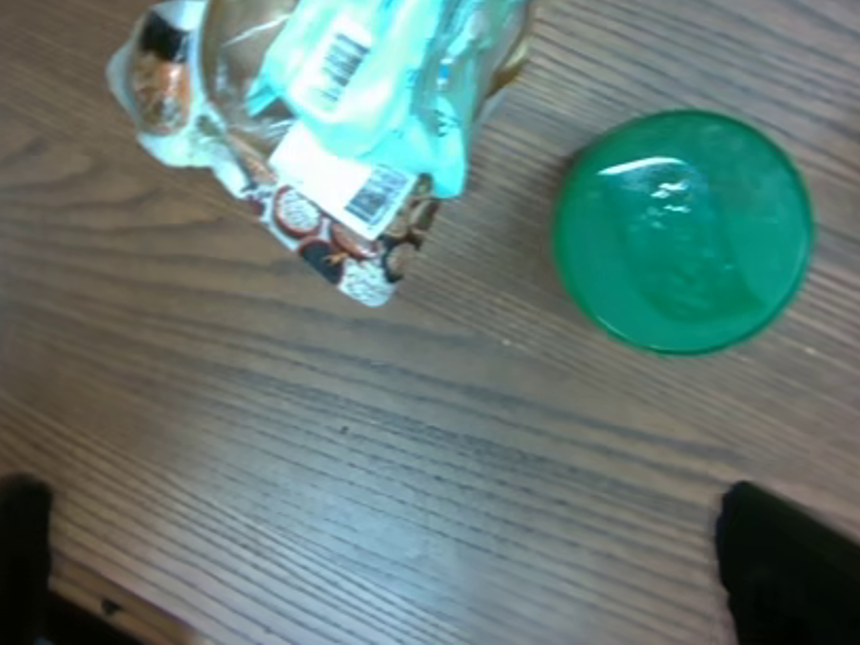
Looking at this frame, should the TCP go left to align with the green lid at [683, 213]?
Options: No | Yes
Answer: No
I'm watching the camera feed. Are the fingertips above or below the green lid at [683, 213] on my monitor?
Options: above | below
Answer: below
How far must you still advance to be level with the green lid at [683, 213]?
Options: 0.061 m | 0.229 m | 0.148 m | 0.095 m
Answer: 0.095 m
